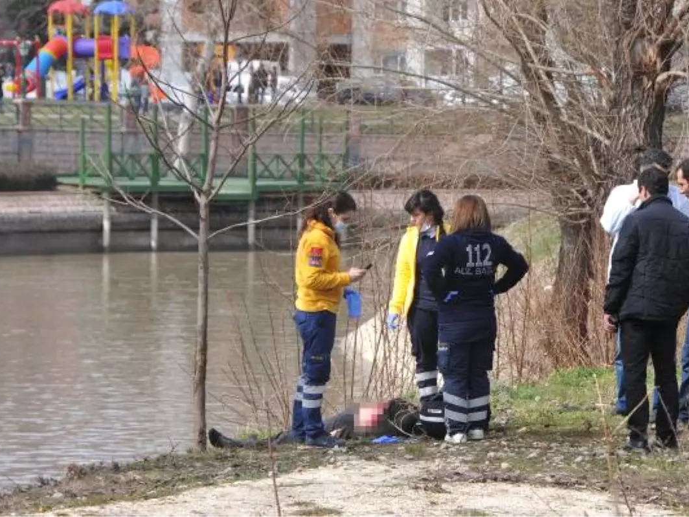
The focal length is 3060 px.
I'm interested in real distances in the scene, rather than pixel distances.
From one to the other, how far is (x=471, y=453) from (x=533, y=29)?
11550mm

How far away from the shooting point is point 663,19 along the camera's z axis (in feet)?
86.1

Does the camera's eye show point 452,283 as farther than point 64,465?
No

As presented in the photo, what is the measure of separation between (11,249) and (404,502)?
5594 cm

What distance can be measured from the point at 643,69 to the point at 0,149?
175ft

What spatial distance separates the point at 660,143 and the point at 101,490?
12.3 meters

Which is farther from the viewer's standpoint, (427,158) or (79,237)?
(79,237)

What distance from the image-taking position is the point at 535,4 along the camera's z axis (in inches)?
1106

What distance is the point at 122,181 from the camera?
73.2 metres

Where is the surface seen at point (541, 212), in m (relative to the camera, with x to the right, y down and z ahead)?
(1.94, -0.45, 30.16)

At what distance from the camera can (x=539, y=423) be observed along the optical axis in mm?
19979

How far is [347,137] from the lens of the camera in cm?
4866

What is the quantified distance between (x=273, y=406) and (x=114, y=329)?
21.3 metres

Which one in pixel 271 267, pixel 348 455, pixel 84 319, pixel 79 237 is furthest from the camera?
pixel 79 237

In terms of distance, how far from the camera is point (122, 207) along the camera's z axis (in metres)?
74.6

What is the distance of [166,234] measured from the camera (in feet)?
243

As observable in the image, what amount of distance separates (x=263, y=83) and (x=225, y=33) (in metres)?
26.3

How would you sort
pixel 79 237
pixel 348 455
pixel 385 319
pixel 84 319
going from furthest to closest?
pixel 79 237, pixel 84 319, pixel 385 319, pixel 348 455

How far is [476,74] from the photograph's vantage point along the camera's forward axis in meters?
30.4

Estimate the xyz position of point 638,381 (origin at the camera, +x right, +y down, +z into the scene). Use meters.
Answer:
(1.56, 0.65, 16.23)

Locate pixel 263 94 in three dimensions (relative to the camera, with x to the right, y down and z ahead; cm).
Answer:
(-184, -375, 6988)

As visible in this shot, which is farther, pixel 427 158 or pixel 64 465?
pixel 427 158

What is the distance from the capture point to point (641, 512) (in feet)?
46.5
